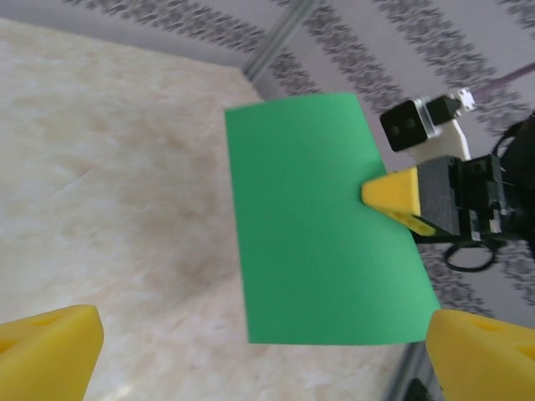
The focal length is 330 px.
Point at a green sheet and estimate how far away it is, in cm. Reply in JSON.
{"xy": [333, 271], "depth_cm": 22.0}
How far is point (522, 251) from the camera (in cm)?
60.4
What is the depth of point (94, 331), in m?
0.090
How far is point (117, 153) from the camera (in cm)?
42.2
